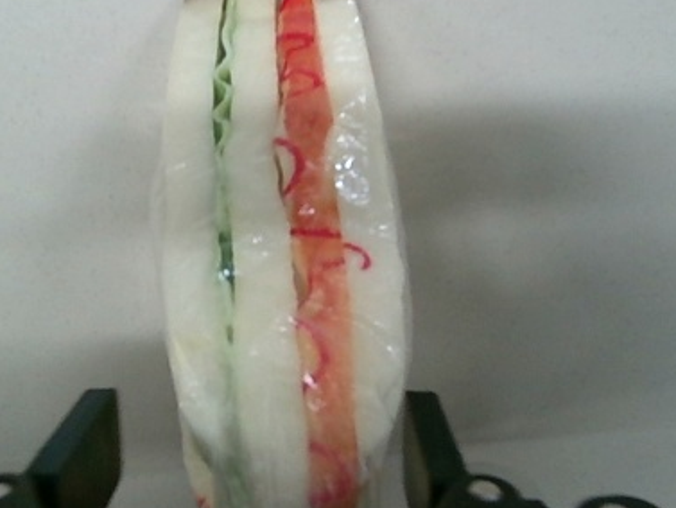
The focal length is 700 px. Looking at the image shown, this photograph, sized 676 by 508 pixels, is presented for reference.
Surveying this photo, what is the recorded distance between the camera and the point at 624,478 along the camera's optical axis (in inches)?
9.55

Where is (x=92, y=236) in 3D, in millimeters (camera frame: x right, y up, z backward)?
(-73, 5, -206)

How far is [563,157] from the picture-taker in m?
0.205

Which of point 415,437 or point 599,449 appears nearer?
point 415,437

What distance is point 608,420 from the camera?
235 millimetres

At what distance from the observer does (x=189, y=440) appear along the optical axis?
0.143m

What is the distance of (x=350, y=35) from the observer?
159mm

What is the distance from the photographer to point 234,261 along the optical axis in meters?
0.141

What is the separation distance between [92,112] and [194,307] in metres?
0.085

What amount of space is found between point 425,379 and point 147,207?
4.02 inches

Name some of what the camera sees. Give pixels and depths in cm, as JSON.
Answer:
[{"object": "tray", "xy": [669, 78], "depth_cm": 19.9}]

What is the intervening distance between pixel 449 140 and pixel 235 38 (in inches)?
2.78

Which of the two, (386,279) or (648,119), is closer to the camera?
(386,279)

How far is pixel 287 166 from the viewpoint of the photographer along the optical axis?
5.73 inches

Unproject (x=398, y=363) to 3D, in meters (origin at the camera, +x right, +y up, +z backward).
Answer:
(0.012, -0.021, -0.139)

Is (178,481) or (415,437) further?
(178,481)

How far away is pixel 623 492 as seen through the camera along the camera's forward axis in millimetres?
244

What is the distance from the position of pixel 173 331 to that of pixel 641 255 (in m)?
0.148
